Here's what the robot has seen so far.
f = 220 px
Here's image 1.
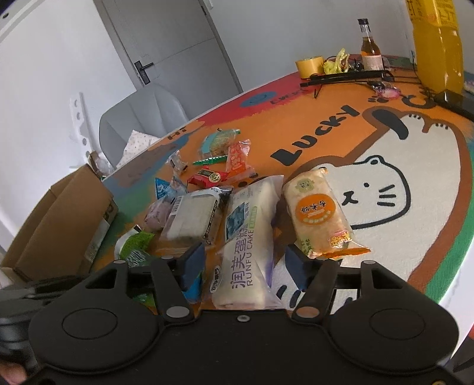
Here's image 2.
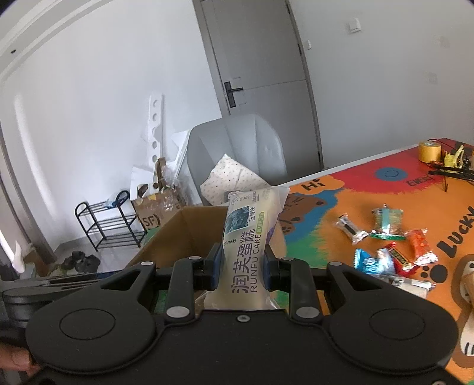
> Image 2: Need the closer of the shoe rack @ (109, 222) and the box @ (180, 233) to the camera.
box
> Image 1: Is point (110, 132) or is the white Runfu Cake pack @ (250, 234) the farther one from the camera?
point (110, 132)
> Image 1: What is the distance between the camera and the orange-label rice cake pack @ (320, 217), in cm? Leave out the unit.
16.0
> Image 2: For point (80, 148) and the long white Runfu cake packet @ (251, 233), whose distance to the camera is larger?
point (80, 148)
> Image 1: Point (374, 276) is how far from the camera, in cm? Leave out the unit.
7.5
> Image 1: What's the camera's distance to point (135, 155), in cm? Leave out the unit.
102.8
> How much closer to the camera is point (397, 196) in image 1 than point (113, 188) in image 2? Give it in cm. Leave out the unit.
177.5
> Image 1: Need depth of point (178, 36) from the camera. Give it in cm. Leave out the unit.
157.3
